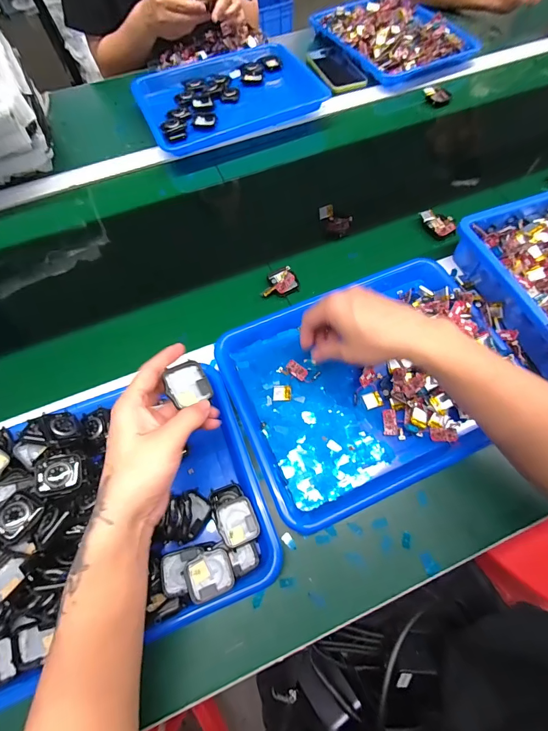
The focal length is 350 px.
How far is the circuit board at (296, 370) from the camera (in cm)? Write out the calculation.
Edge pixels: (286, 364), (307, 378)
Real size ≈ 3.1 cm
Size in the image = √((307 - 286)² + (378 - 364)²) = 25 px
Distance = focal length × real size / size in the image = 350 × 3.1 / 25 = 43.4 cm
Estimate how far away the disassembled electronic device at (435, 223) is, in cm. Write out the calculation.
Edge pixels: (419, 216), (456, 229)
Real size ≈ 6.1 cm
Size in the image = √((456 - 419)² + (229 - 216)²) = 39 px
Distance = focal length × real size / size in the image = 350 × 6.1 / 39 = 54.7 cm
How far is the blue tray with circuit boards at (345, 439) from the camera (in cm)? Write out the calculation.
Edge pixels: (223, 380), (455, 286)
Real size ≈ 31.1 cm
Size in the image = √((455 - 223)² + (380 - 286)²) = 250 px
Distance = focal length × real size / size in the image = 350 × 31.1 / 250 = 43.5 cm
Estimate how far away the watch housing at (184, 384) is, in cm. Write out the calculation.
Edge pixels: (165, 393), (207, 378)
Real size ≈ 4.2 cm
Size in the image = √((207 - 165)² + (393 - 378)²) = 45 px
Distance = focal length × real size / size in the image = 350 × 4.2 / 45 = 32.7 cm
